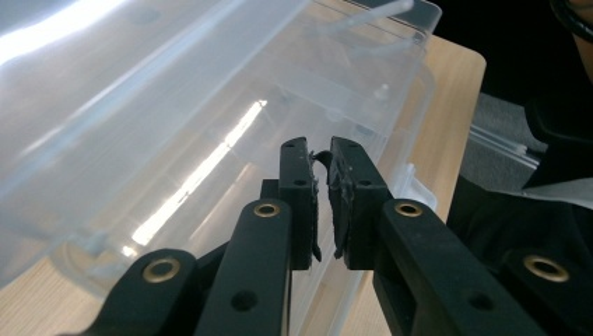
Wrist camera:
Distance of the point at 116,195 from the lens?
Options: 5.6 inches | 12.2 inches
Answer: 12.2 inches
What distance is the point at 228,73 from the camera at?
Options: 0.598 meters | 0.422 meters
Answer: 0.422 meters
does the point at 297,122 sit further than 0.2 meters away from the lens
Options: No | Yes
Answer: Yes
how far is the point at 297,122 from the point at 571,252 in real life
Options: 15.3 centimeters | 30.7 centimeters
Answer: 30.7 centimeters
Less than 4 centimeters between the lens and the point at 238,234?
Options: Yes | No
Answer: No
